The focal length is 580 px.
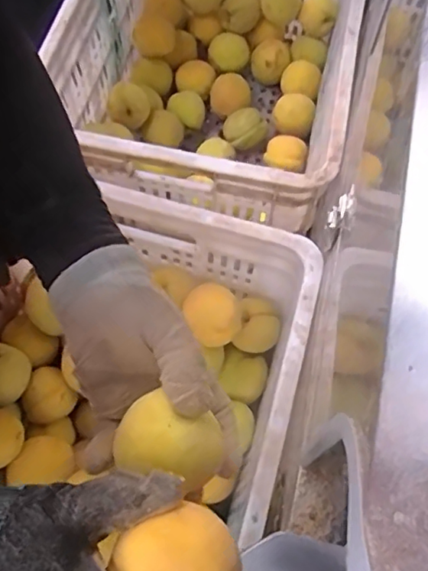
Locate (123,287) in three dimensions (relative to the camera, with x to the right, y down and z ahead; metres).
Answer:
(-0.057, 0.001, 0.363)

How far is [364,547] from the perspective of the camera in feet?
0.70

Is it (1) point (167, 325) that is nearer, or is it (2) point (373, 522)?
(2) point (373, 522)

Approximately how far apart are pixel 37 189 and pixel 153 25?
0.62 m

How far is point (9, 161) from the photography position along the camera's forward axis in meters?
0.38

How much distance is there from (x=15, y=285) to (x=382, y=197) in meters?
0.43

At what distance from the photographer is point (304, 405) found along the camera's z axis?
0.51m

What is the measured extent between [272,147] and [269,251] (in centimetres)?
36.3

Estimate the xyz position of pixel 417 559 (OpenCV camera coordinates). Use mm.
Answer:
(71, 96, 201)

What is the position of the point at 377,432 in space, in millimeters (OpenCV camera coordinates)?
(66, 59, 233)

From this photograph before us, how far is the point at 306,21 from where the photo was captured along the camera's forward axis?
962 millimetres

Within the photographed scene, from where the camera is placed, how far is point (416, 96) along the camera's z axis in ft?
1.02

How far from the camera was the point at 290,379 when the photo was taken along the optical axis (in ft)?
1.66

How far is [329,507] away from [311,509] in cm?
1.3

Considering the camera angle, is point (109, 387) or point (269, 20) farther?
point (269, 20)

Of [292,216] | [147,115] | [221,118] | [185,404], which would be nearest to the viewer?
[185,404]

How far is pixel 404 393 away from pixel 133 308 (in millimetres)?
178

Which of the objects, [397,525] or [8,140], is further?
[8,140]

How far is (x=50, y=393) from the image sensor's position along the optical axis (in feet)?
2.16

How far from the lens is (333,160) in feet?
2.01

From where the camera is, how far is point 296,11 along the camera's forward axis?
0.95 meters

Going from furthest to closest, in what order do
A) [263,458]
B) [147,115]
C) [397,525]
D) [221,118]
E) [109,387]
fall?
[221,118]
[147,115]
[263,458]
[109,387]
[397,525]

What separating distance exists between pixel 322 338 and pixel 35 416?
0.34m
